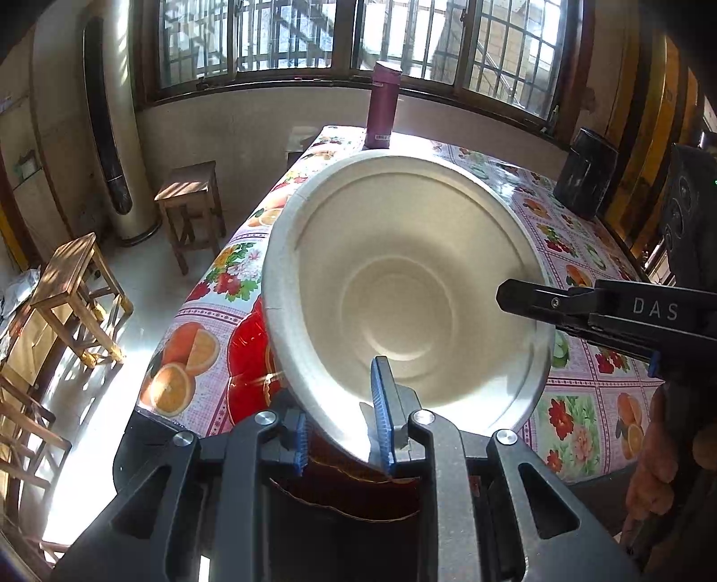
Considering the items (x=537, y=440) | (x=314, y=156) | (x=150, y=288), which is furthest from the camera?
(x=150, y=288)

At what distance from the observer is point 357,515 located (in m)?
0.11

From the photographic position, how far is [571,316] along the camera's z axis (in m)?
0.09

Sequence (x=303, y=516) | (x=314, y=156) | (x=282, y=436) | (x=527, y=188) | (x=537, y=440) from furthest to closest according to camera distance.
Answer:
(x=527, y=188), (x=314, y=156), (x=537, y=440), (x=303, y=516), (x=282, y=436)

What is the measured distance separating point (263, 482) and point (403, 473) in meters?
0.04

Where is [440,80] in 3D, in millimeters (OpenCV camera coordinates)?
(517, -1148, 1092)

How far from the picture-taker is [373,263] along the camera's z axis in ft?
0.50

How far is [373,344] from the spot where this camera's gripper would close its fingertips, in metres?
0.03

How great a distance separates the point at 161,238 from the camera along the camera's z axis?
1.48 meters

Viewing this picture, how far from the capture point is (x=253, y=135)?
4.314 feet

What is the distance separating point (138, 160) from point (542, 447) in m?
2.06

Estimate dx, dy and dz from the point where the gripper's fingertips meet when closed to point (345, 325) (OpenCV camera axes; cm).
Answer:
(0.1, -1.8, 1.2)

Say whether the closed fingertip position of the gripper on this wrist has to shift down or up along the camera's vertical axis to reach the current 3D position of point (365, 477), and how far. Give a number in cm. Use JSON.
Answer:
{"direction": "down", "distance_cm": 7.1}

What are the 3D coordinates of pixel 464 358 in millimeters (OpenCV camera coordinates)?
(68, 37, 144)

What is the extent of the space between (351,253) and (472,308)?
7.8 cm

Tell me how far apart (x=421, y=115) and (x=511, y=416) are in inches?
56.21

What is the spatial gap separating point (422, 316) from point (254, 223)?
0.869 ft

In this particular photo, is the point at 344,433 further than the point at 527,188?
No

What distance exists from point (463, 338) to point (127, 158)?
73.64 inches

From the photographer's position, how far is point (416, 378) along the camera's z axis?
145mm

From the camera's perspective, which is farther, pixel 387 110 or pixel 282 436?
pixel 387 110

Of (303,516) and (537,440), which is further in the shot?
(537,440)

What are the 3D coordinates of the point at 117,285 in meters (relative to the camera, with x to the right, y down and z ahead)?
(-1.077, -0.037, 0.986)

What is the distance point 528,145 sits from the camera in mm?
1088

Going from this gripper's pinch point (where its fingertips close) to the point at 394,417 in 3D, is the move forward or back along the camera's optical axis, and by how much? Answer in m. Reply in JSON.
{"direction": "back", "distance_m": 0.053}

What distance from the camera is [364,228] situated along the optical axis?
5.61 inches

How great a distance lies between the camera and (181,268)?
4.136 ft
